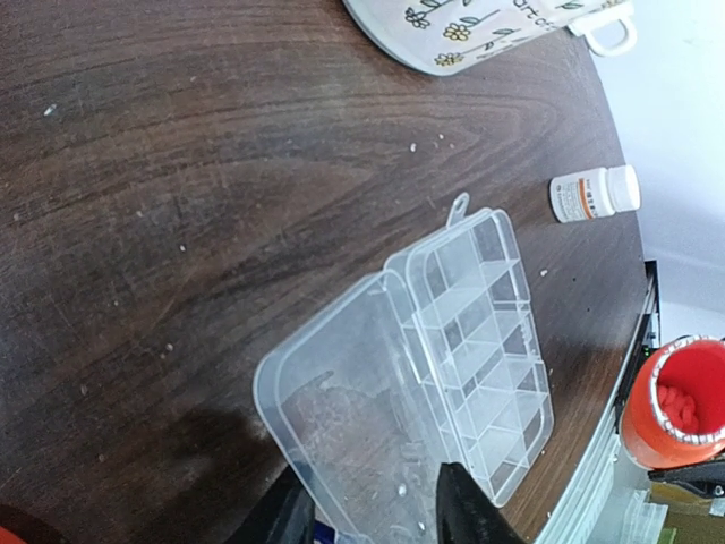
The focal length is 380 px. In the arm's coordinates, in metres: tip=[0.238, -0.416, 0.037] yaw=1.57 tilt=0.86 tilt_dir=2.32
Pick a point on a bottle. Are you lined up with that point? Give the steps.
Bottle: pixel (595, 193)
Spot straight below the gripper: (317, 453)
Gap right in the image ≈ 0.174 m
Gap up in the image ≈ 0.124 m
Image right, in the arm's axes = (cos(yaw), sin(yaw)) = (cos(1.57), sin(1.57)) = (0.001, 1.000)
Image up, in the arm's axes = (-sin(yaw), cos(yaw)) = (-1.000, 0.001)
Move = gap right * image right + gap up * image up = 0.174 * (0.001, 1.000) + 0.124 * (-1.000, 0.001) = (-0.124, 0.174) m
New position = tip + move = (0.238, -0.416) + (-0.124, 0.174) = (0.114, -0.242) m
Distance to move = sqrt((-0.124)^2 + 0.174^2) = 0.214 m
Lined up (within 0.02 m)? 0.214 >= 0.02, so no
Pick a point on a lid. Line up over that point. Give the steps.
Lid: pixel (416, 374)
Spot straight below the gripper: (317, 453)
Gap right in the image ≈ 0.042 m
Gap up in the image ≈ 0.024 m
Image right, in the arm's axes = (cos(yaw), sin(yaw)) = (cos(1.57), sin(1.57)) = (0.001, 1.000)
Image up, in the arm's axes = (-sin(yaw), cos(yaw)) = (-1.000, 0.001)
Move = gap right * image right + gap up * image up = 0.042 * (0.001, 1.000) + 0.024 * (-1.000, 0.001) = (-0.024, 0.042) m
New position = tip + move = (0.238, -0.416) + (-0.024, 0.042) = (0.214, -0.374) m
Distance to move = sqrt((-0.024)^2 + 0.042^2) = 0.048 m
Lined up before the move (within 0.02 m)? 0.048 >= 0.02, so no
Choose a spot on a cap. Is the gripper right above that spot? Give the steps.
Cap: pixel (623, 184)
Spot straight below the gripper: (317, 453)
Gap right in the image ≈ 0.176 m
Gap up in the image ≈ 0.127 m
Image right, in the arm's axes = (cos(yaw), sin(yaw)) = (cos(1.57), sin(1.57)) = (0.001, 1.000)
Image up, in the arm's axes = (-sin(yaw), cos(yaw)) = (-1.000, 0.001)
Move = gap right * image right + gap up * image up = 0.176 * (0.001, 1.000) + 0.127 * (-1.000, 0.001) = (-0.127, 0.176) m
New position = tip + move = (0.238, -0.416) + (-0.127, 0.176) = (0.111, -0.240) m
Distance to move = sqrt((-0.127)^2 + 0.176^2) = 0.217 m
Lined up (within 0.02 m)? 0.217 >= 0.02, so no
